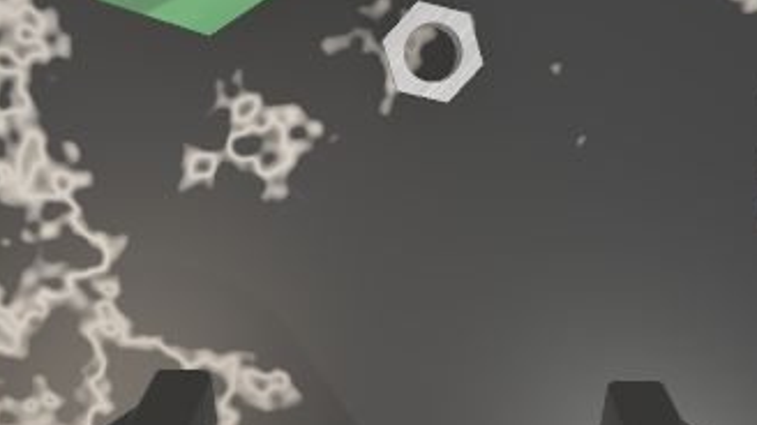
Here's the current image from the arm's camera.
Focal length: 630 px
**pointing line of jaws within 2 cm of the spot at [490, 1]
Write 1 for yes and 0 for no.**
0

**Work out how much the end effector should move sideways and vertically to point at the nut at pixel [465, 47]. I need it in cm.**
1 to the right, then 4 up

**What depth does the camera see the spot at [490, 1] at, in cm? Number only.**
19

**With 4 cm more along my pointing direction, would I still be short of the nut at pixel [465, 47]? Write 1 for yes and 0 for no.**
1

